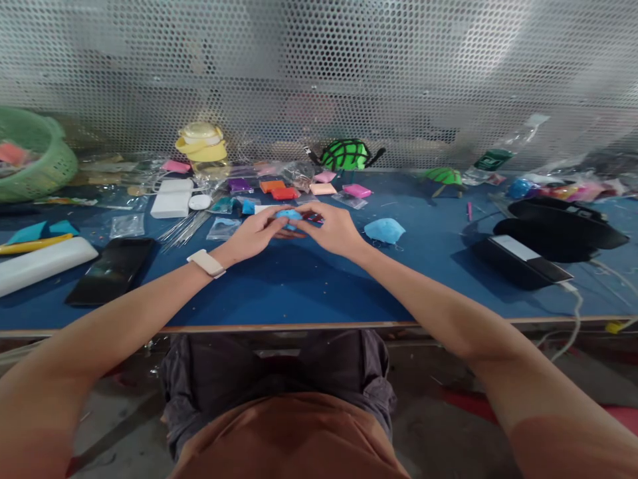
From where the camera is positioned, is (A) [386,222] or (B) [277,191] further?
(B) [277,191]

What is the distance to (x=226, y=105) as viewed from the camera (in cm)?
55.8

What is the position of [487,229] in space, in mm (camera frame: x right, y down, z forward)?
(386, -29, 552)

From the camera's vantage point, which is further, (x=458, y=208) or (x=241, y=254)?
(x=458, y=208)

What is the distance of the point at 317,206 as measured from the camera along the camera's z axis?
1.103 feet

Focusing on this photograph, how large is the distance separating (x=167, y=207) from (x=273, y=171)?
0.322 metres

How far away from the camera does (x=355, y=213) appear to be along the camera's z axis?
1.710 feet

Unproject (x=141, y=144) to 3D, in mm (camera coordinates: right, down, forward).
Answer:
(-522, -374, 542)

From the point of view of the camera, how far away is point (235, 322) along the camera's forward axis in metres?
0.284

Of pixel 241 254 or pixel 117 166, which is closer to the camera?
pixel 241 254

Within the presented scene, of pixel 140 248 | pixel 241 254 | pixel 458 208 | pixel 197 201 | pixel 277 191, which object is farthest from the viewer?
pixel 458 208

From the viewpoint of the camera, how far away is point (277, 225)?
1.102ft

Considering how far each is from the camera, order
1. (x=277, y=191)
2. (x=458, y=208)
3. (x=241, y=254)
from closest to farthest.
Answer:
1. (x=241, y=254)
2. (x=277, y=191)
3. (x=458, y=208)

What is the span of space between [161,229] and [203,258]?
19.7 centimetres

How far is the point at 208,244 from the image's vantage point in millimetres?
380

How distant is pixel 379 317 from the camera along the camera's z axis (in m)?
0.334

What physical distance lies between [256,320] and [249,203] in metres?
0.326

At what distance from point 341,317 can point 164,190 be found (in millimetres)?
526

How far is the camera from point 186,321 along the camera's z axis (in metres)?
0.271

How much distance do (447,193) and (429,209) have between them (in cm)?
10.8

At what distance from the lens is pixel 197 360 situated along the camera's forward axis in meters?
0.429

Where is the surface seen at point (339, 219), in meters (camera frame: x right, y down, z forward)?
(0.030, -0.041, 0.328)

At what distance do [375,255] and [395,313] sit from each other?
0.123m
